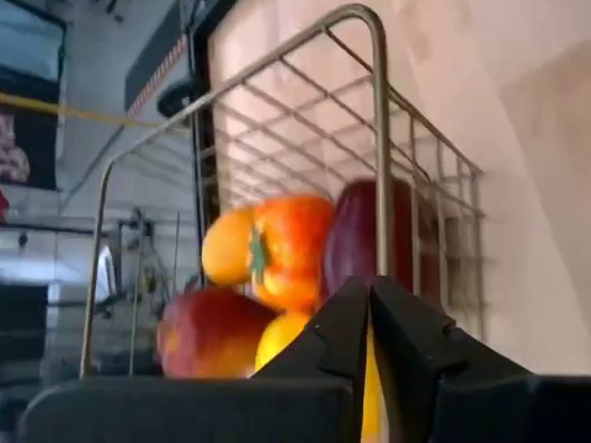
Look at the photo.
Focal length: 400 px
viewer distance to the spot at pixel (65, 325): 290 centimeters
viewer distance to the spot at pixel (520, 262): 20 centimeters
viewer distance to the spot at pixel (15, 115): 397 centimeters
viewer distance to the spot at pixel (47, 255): 300 centimeters
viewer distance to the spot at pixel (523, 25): 21 centimeters
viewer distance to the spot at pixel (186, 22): 54 centimeters
